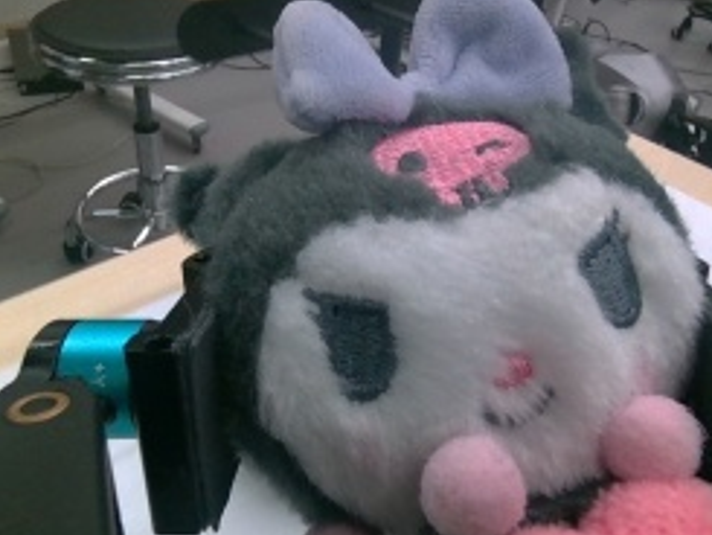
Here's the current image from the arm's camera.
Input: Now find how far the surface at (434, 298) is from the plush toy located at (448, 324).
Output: roughly 0.003m
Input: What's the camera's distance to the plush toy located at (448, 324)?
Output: roughly 0.073m
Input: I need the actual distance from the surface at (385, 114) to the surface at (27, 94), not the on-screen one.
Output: roughly 2.138m
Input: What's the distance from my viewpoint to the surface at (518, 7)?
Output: roughly 0.093m
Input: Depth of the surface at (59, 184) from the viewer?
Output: roughly 1.574m
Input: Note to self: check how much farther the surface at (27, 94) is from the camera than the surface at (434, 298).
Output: roughly 1.849m
